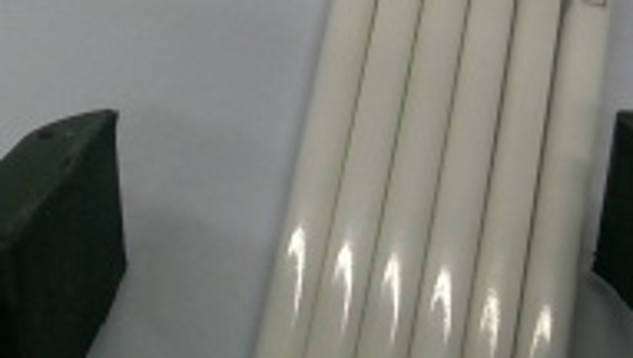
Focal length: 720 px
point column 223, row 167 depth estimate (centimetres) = 11.4
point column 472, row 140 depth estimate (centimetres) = 11.0
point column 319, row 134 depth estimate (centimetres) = 11.0
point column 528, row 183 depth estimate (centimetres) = 10.8
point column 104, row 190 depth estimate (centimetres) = 8.6
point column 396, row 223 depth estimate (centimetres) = 10.5
